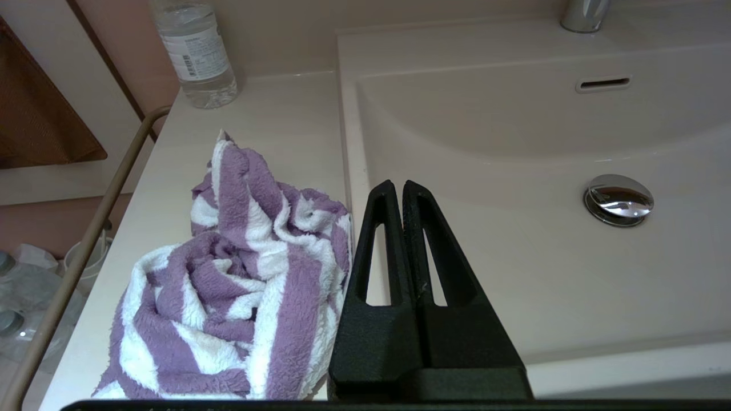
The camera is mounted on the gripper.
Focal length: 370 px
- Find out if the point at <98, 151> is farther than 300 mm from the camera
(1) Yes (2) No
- 1
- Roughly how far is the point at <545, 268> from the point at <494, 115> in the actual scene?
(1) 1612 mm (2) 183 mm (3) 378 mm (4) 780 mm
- 2
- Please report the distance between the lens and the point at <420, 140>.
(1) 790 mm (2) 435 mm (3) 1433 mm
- 2
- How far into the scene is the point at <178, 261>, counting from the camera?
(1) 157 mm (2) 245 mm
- 2
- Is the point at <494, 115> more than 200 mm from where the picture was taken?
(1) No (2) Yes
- 2
